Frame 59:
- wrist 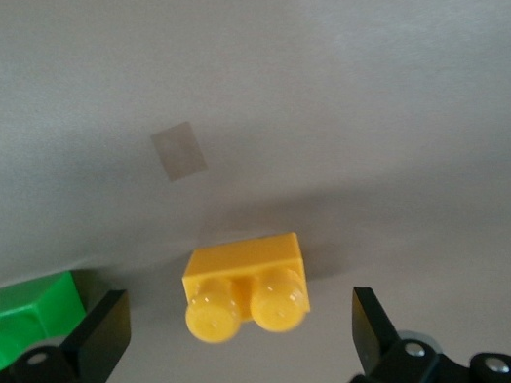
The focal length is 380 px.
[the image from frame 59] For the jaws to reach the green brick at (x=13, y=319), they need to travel 12.0 cm left, 2.5 cm down and 2.6 cm forward.
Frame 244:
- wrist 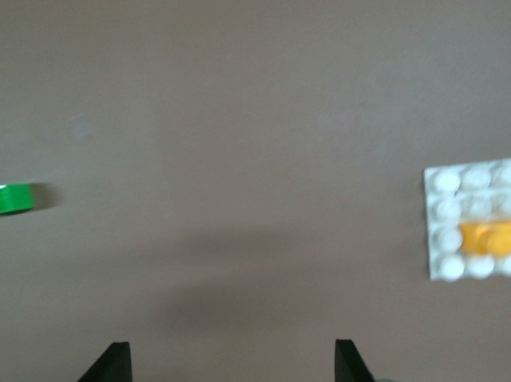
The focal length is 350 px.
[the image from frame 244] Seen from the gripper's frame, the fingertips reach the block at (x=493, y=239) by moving 25.4 cm right, 2.3 cm up and 19.0 cm forward.
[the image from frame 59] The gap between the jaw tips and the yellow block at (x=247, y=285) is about 3.4 cm.
